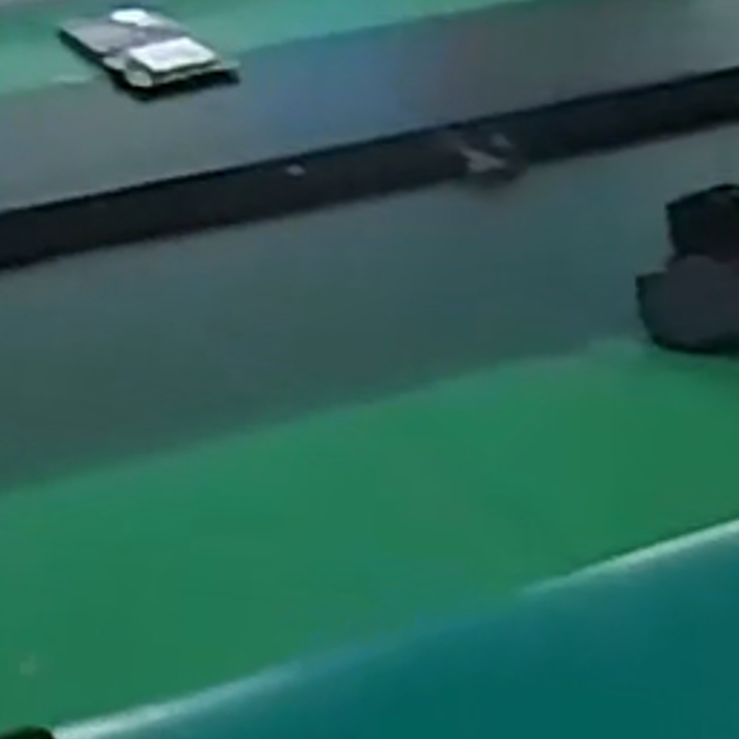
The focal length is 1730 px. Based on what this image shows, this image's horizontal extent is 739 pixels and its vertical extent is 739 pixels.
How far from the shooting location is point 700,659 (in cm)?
49.7

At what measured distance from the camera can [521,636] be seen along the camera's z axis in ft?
1.64

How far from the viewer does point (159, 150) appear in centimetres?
94.3

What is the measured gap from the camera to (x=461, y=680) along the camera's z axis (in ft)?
1.61

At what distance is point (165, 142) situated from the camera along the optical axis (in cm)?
94.6

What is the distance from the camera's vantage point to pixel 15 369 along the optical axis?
2.585ft

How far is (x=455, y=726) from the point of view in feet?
1.59

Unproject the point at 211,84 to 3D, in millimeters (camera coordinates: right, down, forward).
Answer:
(-90, -162, 976)

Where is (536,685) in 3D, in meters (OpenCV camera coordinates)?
(0.045, 0.086, 0.490)

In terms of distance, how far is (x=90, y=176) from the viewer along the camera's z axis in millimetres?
920

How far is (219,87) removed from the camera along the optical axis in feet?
3.21

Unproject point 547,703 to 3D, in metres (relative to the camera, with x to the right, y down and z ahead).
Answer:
(0.048, 0.090, 0.486)
